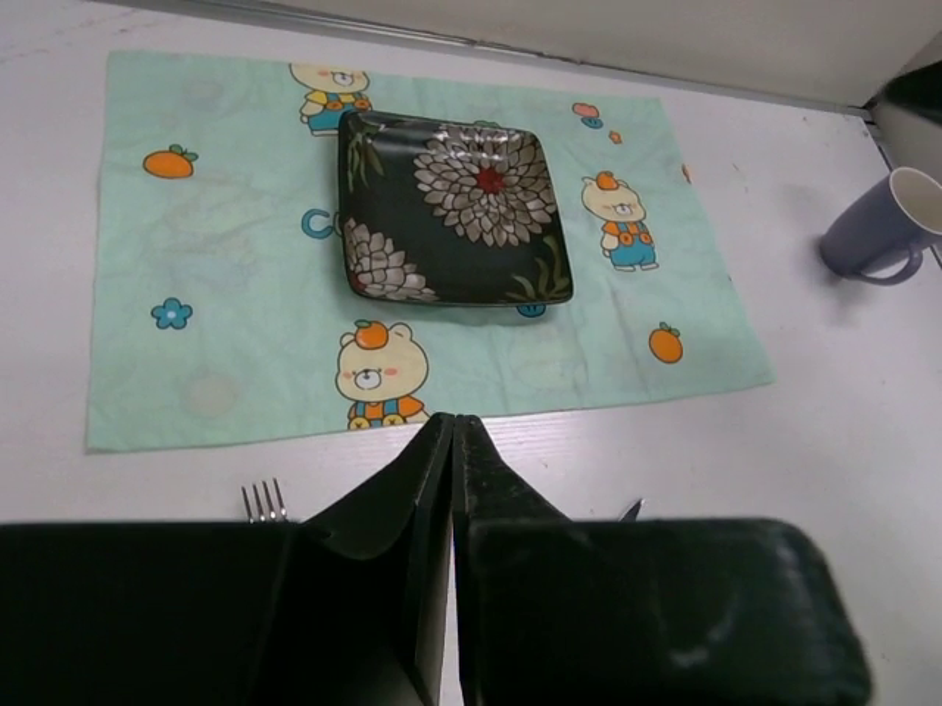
Query: The printed bear at (380, 364) width?
Options: 0.068 m | 0.041 m | 0.111 m
Result: 0.068 m
Query: How wide is the plate at (449, 214) from the gripper's point of view?
Options: 0.030 m | 0.105 m | 0.194 m | 0.056 m
Result: 0.194 m
Query: The mug at (891, 224) or the placemat at (233, 337), farther from camera?
Options: the placemat | the mug
Result: the mug
Query: please estimate depth for the printed bear at (380, 364)
Options: 0.439 m | 0.640 m
Result: 0.439 m
Query: Please tell me the depth of the plate at (449, 214) as seen from the camera.
Options: 0.508 m | 0.248 m
Result: 0.508 m
Query: From the fork at (270, 508), how far is the placemat at (233, 337)?
Options: 0.206 m | 0.127 m
Result: 0.127 m
Query: Checking: how far is the printed bear at (380, 364) from the mug at (891, 224)?
Options: 0.233 m | 0.753 m | 0.345 m | 0.510 m
Result: 0.510 m
Query: What's the distance to the fork at (270, 508) from the camera position?
Options: 1.105 m | 0.377 m | 0.220 m | 0.646 m
Result: 0.377 m
